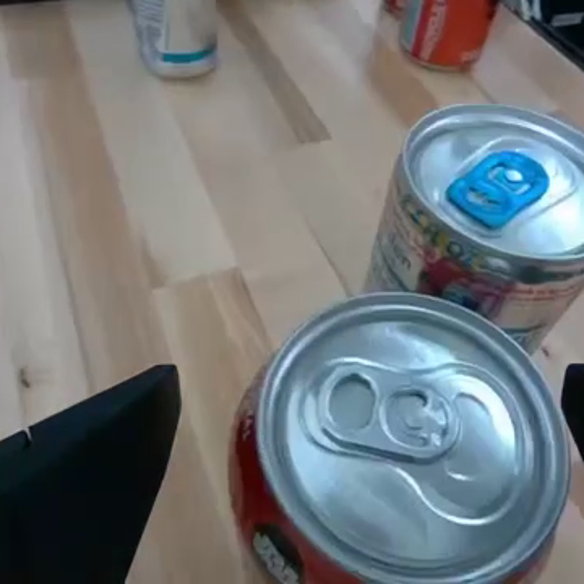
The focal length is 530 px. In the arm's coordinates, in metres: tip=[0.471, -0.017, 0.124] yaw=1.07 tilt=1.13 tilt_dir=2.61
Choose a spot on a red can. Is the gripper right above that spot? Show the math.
Red can: at (407, 446)
Where the gripper would land: (372, 389)
Error right in the picture ≈ 0.004 m
Error up in the picture ≈ -0.017 m
Picture right, in the arm's axes = (cos(yaw), sin(yaw)) = (cos(1.07), sin(1.07)) = (0.480, 0.877)
Picture up, in the arm's axes = (-sin(yaw), cos(yaw)) = (-0.877, 0.480)
Move = error right × picture right + error up × picture up = 0.004 × (0.480, 0.877) + (-0.017) × (-0.877, 0.480) = (0.017, -0.005) m
Target = tip + move = (0.471, -0.017) + (0.017, -0.005) = (0.488, -0.022) m
Length of the move = √(0.017² + (-0.005)²) = 0.018 m
Lined up (within 0.02 m)? 0.018 < 0.02, so yes
